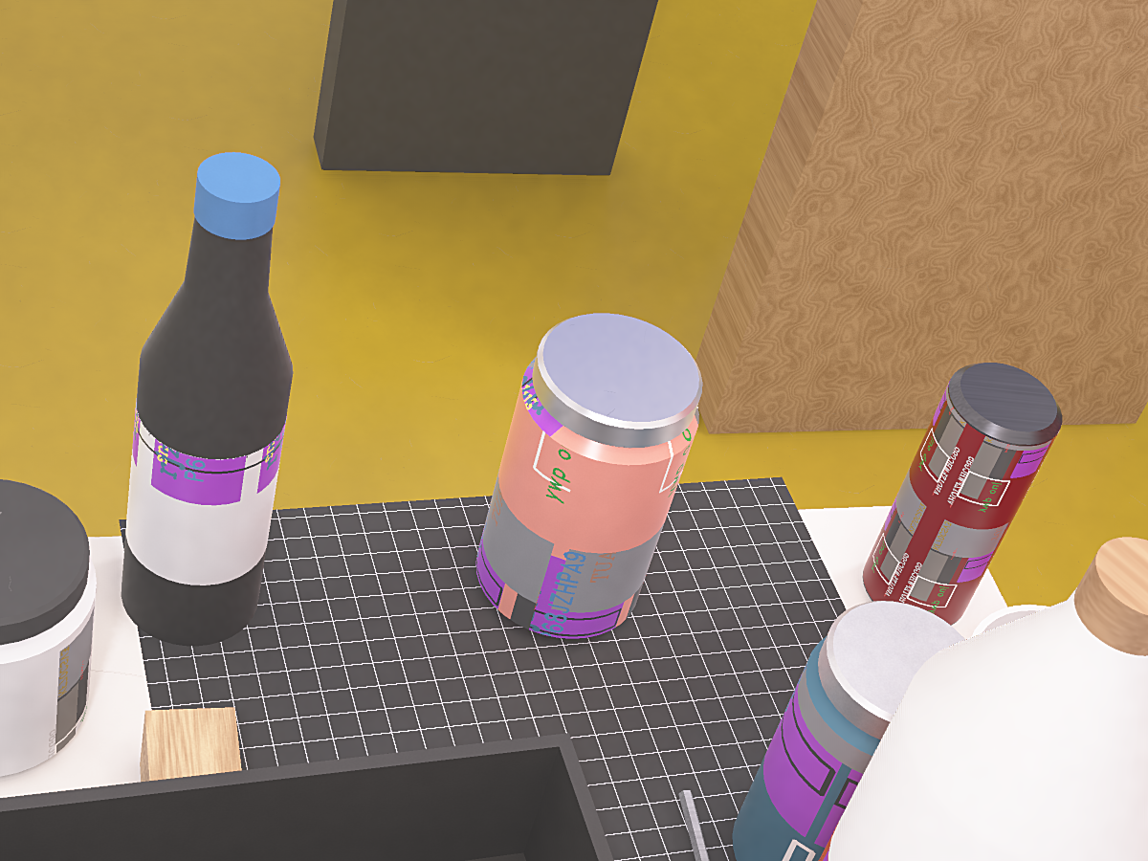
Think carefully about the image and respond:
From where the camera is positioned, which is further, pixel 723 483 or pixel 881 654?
pixel 723 483

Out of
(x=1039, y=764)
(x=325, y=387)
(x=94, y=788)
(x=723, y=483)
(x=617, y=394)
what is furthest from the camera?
(x=325, y=387)

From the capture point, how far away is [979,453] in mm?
869

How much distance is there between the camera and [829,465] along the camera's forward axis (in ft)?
7.669

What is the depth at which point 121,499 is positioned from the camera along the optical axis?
206.3 cm

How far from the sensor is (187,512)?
79.3 centimetres

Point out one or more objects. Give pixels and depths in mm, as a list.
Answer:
- jar [588, 474]: 820 mm

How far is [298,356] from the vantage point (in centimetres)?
228.0

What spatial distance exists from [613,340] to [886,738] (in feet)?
0.915

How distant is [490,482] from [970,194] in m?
0.617

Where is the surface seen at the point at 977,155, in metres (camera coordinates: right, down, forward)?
(0.433, -0.295, 2.112)

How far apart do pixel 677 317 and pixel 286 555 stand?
5.297 feet

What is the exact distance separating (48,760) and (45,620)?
0.295ft

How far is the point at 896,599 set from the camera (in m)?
0.939

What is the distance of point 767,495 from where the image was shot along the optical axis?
99.7cm

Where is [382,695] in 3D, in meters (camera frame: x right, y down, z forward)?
(-0.083, 0.115, 0.853)

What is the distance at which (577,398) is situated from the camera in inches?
31.85

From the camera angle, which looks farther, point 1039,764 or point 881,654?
point 881,654
